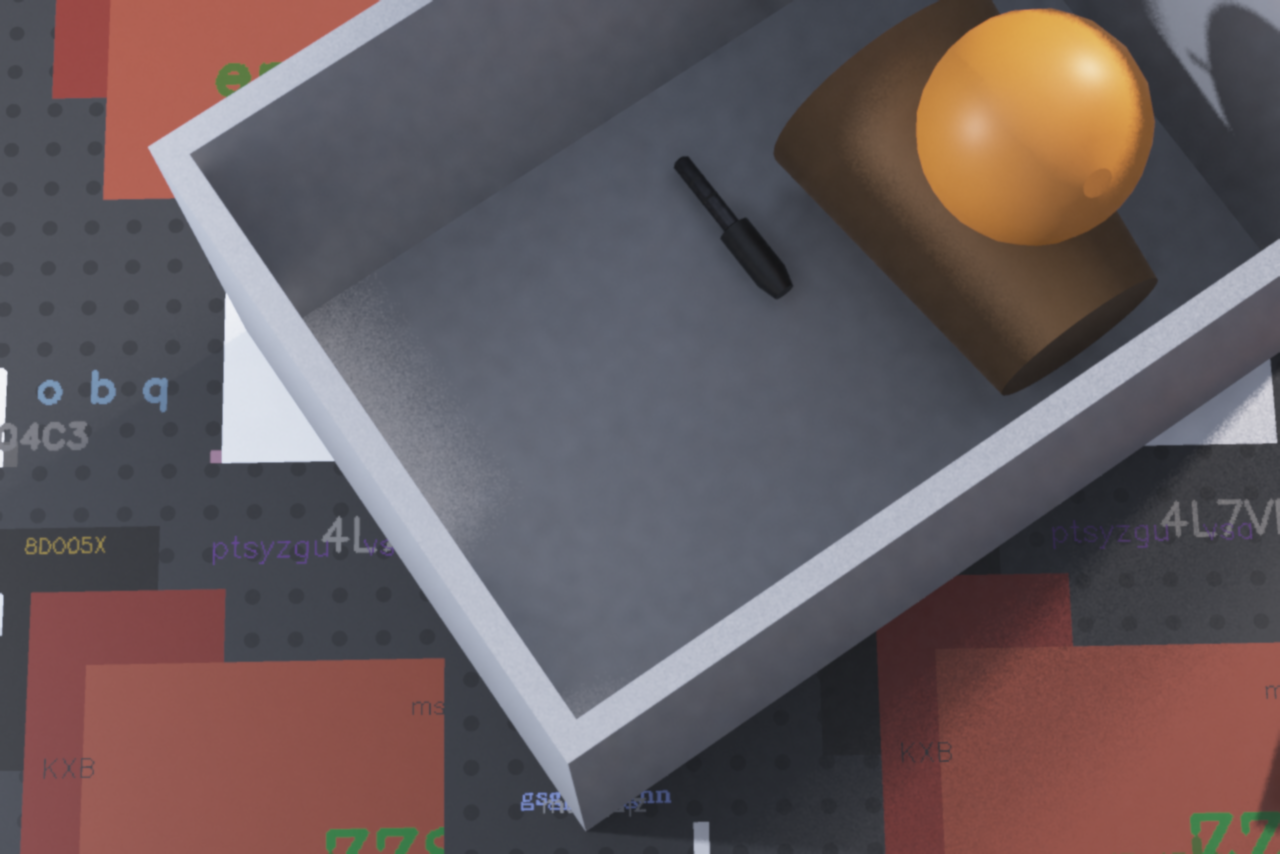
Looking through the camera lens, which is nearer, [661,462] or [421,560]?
[421,560]

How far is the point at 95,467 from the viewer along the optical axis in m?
0.84

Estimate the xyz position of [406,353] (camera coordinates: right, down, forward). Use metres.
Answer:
(-0.077, -0.024, 0.846)

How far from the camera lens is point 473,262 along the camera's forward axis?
85.4 cm

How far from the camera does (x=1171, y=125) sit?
0.86m

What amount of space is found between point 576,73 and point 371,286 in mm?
103

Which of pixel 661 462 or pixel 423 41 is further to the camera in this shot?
pixel 661 462

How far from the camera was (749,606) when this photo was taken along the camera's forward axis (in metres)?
0.66

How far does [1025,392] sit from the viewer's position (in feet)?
2.76

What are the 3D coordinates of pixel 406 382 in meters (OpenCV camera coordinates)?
(-0.077, -0.015, 0.844)

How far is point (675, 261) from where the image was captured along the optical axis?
0.85 meters

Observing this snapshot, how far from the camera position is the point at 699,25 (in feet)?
2.76

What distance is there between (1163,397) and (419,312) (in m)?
0.25

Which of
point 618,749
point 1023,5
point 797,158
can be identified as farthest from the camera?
point 1023,5

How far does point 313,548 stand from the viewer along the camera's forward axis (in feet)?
2.73

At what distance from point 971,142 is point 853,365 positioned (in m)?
0.14

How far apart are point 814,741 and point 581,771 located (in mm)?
159
